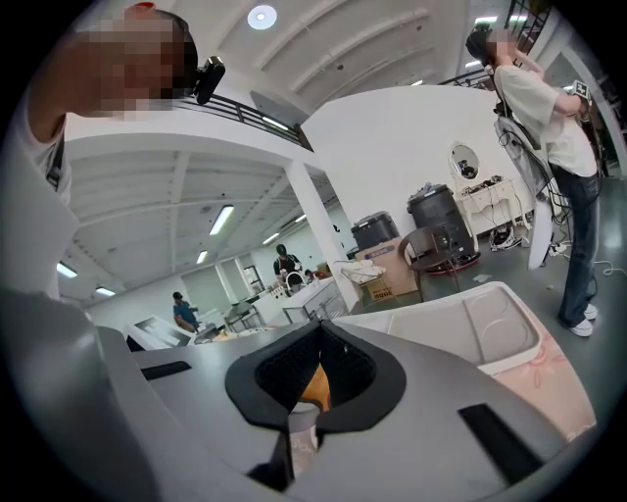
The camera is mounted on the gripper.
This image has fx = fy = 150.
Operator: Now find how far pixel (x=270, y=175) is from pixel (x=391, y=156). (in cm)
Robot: 203.6 centimetres
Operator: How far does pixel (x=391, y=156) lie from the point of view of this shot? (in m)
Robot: 1.955 metres
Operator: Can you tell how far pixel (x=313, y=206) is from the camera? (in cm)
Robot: 190.9 centimetres
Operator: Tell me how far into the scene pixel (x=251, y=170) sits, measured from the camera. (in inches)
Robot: 78.5 inches
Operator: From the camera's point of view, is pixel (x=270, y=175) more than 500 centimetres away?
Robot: no
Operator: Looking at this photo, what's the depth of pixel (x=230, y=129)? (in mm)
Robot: 1165 millimetres
